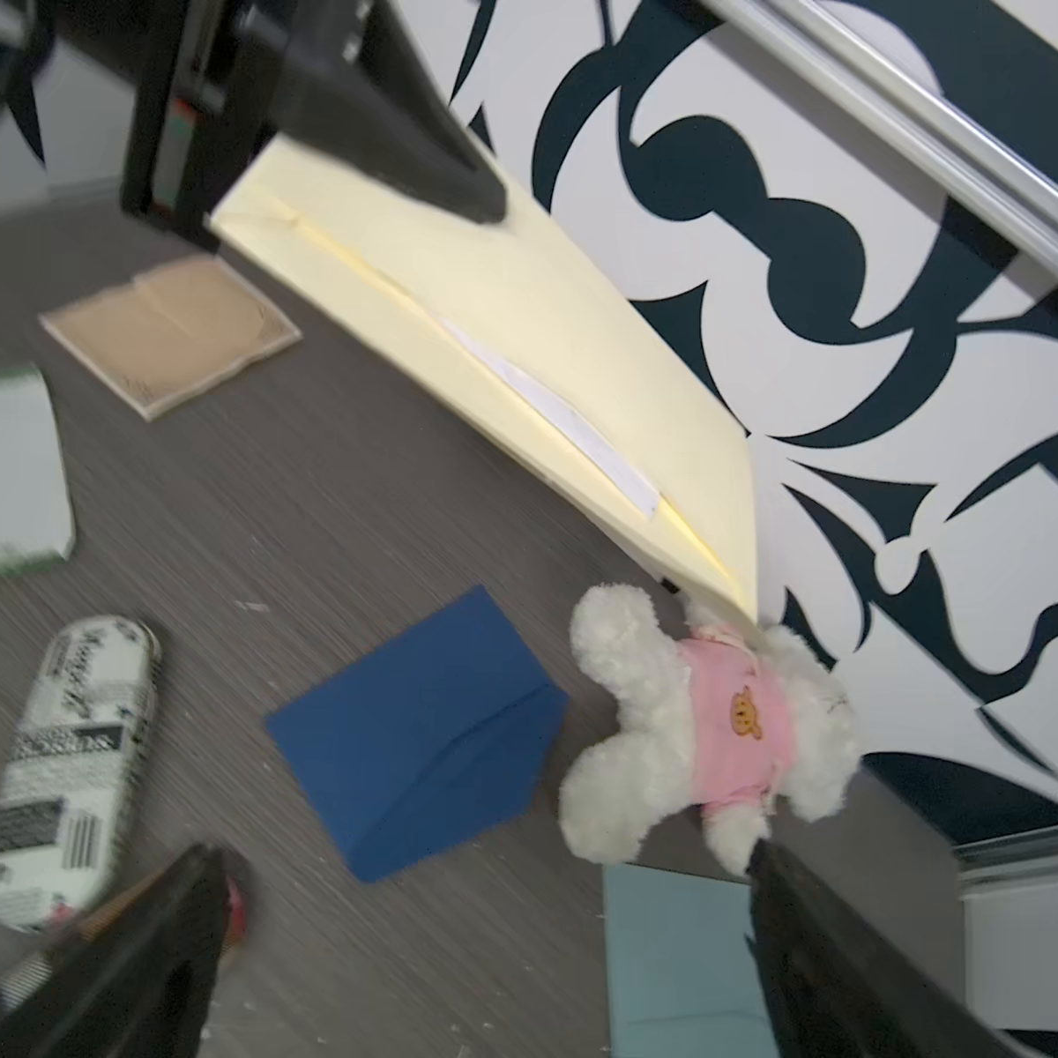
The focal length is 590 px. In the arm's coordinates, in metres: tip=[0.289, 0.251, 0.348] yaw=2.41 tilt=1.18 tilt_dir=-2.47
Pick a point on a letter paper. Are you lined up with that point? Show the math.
Letter paper: at (555, 413)
Going straight down, the gripper lands at: (287, 997)
Error right in the image ≈ 0.018 m
Error up in the image ≈ 0.118 m
Image right, in the arm's axes = (cos(yaw), sin(yaw)) = (cos(2.41), sin(2.41)) = (-0.744, 0.668)
Image up, in the arm's axes = (-sin(yaw), cos(yaw)) = (-0.668, -0.744)
Move = error right × image right + error up × image up = 0.018 × (-0.744, 0.668) + 0.118 × (-0.668, -0.744) = (-0.092, -0.076) m
Target = tip + move = (0.289, 0.251) + (-0.092, -0.076) = (0.197, 0.175) m
Length of the move = √((-0.092)² + (-0.076)²) = 0.119 m
Lined up (within 0.02 m)? 0.119 ≥ 0.02, so no
